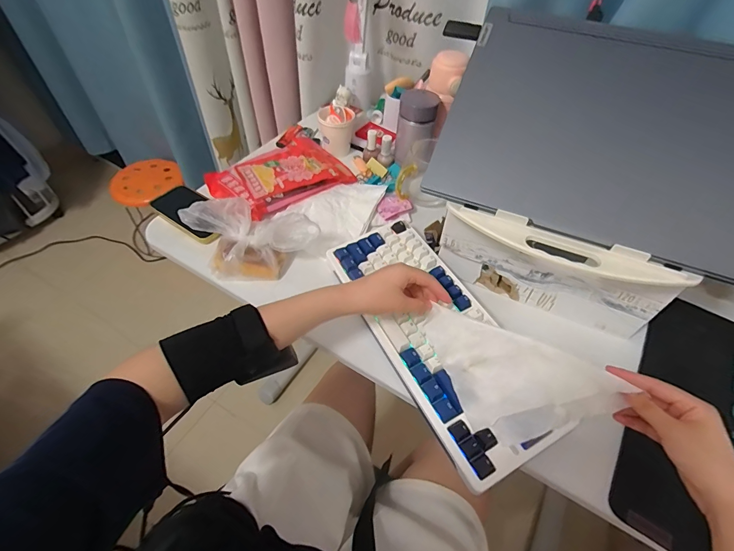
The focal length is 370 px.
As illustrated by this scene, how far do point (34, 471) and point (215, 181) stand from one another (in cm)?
50.9

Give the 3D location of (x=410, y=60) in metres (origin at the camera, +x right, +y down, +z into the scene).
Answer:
(0.092, -0.452, 0.781)

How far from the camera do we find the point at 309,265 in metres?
0.580

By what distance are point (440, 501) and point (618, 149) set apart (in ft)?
1.693

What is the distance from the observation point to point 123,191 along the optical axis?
56.06 inches

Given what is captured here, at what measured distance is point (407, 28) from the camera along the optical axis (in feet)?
2.419

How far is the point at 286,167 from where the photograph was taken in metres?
0.670

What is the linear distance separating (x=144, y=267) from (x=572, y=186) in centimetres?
161.9

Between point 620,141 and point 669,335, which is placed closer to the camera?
point 620,141

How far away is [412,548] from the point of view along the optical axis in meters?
0.488

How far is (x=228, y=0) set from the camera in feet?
2.647

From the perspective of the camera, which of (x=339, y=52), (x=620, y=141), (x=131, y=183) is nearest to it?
(x=620, y=141)

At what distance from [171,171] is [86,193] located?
2.206 ft

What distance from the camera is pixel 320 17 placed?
733mm

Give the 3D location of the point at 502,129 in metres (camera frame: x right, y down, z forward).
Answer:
(0.160, -0.173, 0.438)

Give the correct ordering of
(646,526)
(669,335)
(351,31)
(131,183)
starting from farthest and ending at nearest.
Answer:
(131,183), (351,31), (669,335), (646,526)

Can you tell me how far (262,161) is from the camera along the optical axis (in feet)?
2.308

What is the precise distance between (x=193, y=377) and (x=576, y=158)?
18.94 inches

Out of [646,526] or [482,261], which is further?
[482,261]

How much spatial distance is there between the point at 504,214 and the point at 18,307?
5.700ft

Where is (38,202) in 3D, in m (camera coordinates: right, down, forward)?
(-1.407, -0.312, 1.588)

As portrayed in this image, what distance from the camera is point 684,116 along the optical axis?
0.401m

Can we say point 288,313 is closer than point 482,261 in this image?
Yes
